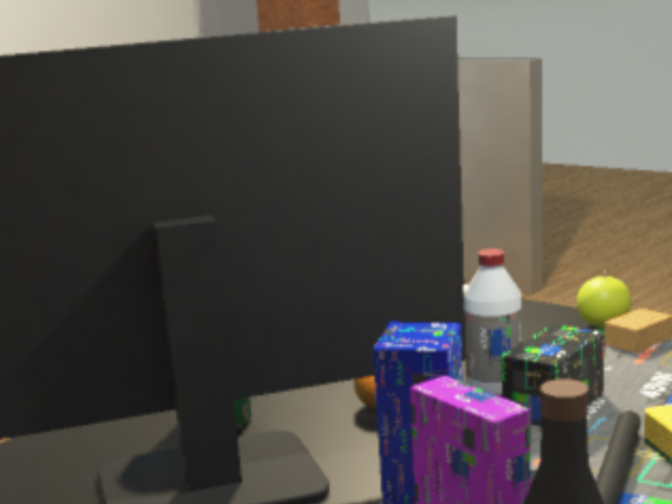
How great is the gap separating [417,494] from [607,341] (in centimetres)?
63.4

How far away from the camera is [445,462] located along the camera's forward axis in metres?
0.845

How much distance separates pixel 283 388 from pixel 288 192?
7.90 inches

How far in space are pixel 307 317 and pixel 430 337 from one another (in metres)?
0.192

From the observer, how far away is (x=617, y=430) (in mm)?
1130

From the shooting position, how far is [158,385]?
1.086m

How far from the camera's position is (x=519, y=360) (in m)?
1.205

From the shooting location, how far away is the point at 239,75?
1.043 meters

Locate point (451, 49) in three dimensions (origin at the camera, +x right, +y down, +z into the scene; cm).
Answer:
(11.2, -19.4, 109.8)

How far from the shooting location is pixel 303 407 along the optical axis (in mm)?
1314

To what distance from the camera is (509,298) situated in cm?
128.4

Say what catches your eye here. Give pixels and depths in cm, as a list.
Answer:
- box (553, 362): 118.6 cm

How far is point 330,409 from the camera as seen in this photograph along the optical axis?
1.302m

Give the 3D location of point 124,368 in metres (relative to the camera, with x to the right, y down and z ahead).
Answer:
(-0.206, 0.113, 1.072)
